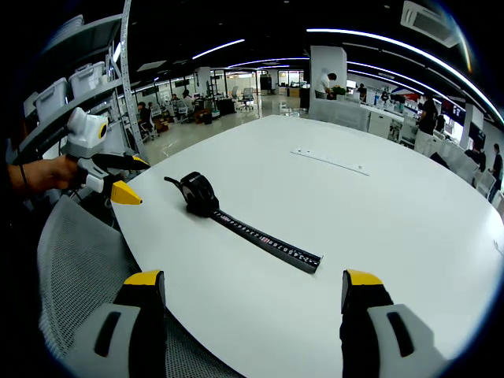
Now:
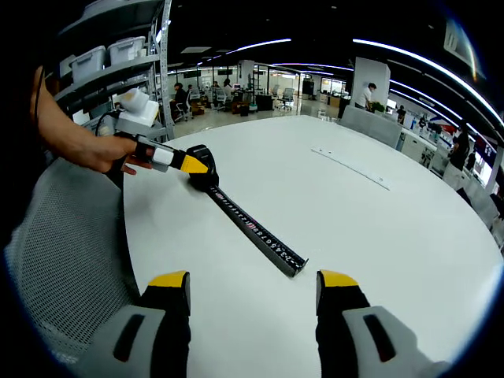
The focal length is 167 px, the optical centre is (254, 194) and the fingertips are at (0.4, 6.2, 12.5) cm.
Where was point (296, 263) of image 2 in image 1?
[314, 262]
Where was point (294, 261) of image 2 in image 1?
[311, 260]
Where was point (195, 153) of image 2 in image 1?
[192, 183]
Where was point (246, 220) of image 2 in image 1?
[259, 236]
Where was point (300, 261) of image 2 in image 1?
[317, 259]
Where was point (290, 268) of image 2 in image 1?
[311, 267]
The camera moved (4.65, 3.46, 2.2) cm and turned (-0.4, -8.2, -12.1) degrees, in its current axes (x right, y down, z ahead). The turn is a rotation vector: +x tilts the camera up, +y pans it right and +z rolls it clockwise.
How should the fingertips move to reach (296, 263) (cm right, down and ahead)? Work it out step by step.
Match in image 1: (314, 262)
Lens distortion: too large to triangulate
Depth ≈ 20.1 cm
Right of the camera ≈ 5.4 cm
Down from the camera ≈ 9.2 cm
From the fingertips = (right, down, depth) − fingertips = (5.4, 9.2, 20.1) − (0.4, 6.2, 12.5) = (5.0, 3.0, 7.6) cm
If I closed now, would that point be between the fingertips? no
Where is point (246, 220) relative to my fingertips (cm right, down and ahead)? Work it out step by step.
Match in image 1: (259, 236)
Lens distortion: small
Corrected for the turn = (259, 236) rotated by (0.4, 8.2, 12.1) degrees = (274, 238)
Shift in x = 274 − 246 = 28 px
Pixels from centre = 274 − 254 = 20 px
Depth = (focal length × move right − pixels from centre × move ahead) ÷ shift = (167 × 4.65 − 20 × 2.2) ÷ 28 = (776.55 − 44) ÷ 28 = 732.55 ÷ 28 = 26.2 cm
Right of the camera ≈ -1.3 cm
Down from the camera ≈ 4.3 cm
From the fingertips = (right, down, depth) − fingertips = (-1.3, 4.3, 26.2) − (0.4, 6.2, 12.5) = (-1.7, -1.9, 13.7) cm
If I closed now, would that point be between the fingertips? no
